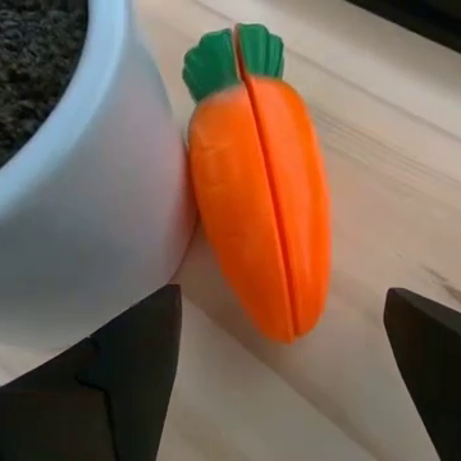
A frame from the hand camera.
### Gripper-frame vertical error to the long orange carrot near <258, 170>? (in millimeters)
34 millimeters up.

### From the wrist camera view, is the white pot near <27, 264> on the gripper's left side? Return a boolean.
True

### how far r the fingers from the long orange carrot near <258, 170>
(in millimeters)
35 millimeters.

